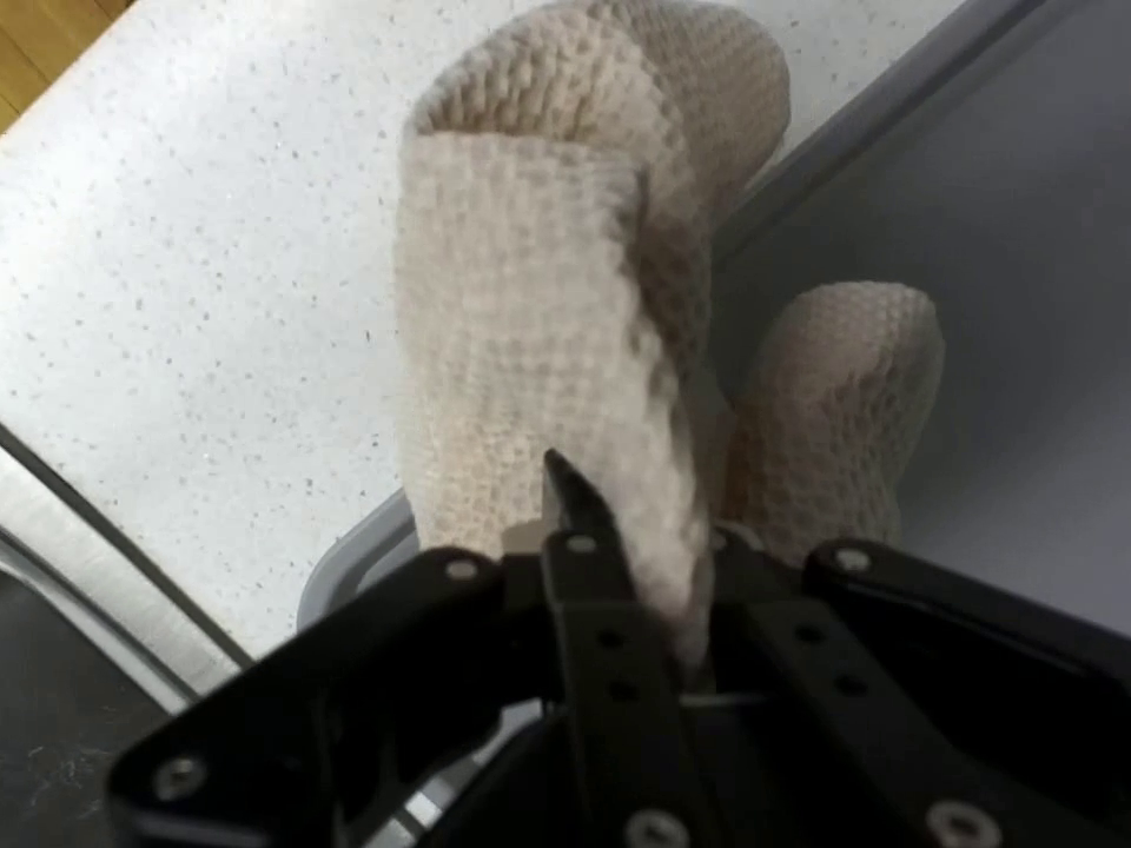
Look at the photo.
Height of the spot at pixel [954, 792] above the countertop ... 0.256 meters.
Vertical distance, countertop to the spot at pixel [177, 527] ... 0.000 meters.
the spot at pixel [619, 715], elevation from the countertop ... 0.245 meters.
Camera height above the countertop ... 0.316 meters.
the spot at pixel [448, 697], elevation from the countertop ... 0.217 meters.
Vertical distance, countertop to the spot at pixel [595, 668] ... 0.237 meters.
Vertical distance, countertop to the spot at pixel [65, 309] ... 0.000 meters.
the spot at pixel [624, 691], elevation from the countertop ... 0.241 meters.
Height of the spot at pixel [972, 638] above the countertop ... 0.222 meters.
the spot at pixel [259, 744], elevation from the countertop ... 0.243 meters.
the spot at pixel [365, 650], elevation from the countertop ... 0.227 meters.
